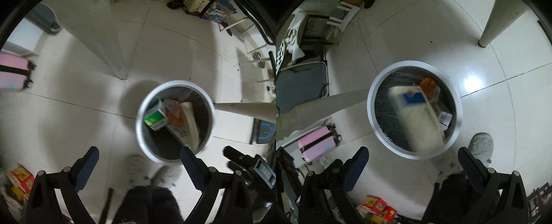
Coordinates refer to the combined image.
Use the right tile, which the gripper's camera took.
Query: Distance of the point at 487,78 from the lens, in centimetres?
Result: The point at 487,78 sits about 32 cm away.
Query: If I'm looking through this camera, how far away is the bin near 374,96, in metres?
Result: Roughly 0.27 m.
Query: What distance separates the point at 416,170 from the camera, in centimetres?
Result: Close to 59 cm.
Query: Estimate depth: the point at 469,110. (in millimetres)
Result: Roughly 385 mm.
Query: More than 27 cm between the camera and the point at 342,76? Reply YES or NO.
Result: YES.
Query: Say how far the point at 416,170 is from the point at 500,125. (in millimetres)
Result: The distance is about 522 mm.
